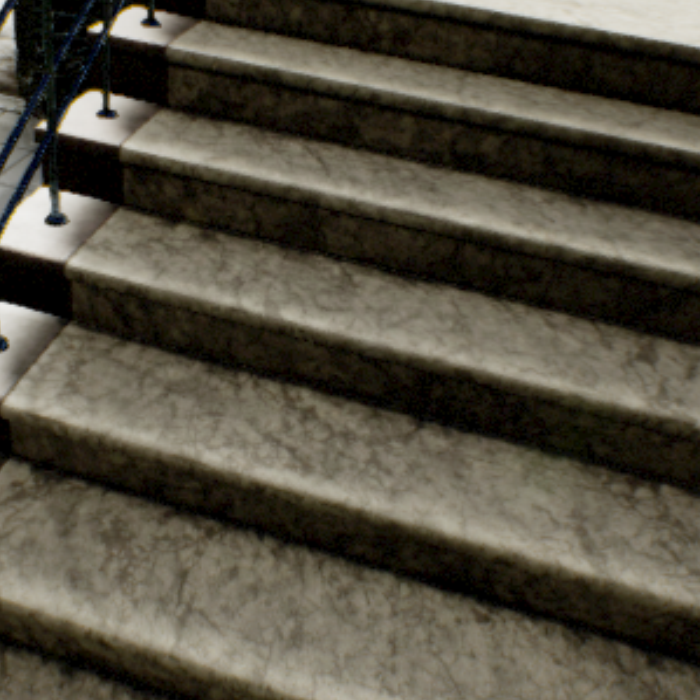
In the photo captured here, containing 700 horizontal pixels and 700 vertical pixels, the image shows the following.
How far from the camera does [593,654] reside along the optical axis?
1562 millimetres

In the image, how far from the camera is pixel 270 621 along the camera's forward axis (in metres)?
1.46

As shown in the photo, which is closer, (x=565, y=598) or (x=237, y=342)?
(x=565, y=598)

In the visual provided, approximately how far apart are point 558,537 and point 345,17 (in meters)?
1.46

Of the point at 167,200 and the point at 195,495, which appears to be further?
the point at 167,200

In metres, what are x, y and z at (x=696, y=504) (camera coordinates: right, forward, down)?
(0.70, 1.68, 0.31)

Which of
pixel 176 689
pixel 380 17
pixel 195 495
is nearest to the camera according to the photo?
pixel 176 689

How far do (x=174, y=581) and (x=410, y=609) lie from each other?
0.47 meters

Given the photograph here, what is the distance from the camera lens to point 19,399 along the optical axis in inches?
60.1

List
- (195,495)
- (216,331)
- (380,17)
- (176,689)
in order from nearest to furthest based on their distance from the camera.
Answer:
(176,689), (195,495), (216,331), (380,17)

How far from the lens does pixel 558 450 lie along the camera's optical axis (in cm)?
173

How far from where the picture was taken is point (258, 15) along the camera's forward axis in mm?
2092

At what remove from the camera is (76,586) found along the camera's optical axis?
143 cm

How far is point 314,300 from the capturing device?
5.56 feet

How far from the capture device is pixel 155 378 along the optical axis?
1.66m

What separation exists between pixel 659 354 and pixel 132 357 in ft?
3.91

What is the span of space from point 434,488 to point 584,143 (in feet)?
3.05

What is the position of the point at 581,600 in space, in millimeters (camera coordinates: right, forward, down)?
(434, 1561, 471)

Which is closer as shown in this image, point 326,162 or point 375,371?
point 375,371

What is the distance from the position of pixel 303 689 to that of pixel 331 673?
6 centimetres

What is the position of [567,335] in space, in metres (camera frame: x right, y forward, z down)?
(0.48, 1.77, -0.04)

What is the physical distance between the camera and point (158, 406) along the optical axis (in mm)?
1592

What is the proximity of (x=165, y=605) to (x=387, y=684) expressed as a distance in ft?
1.41
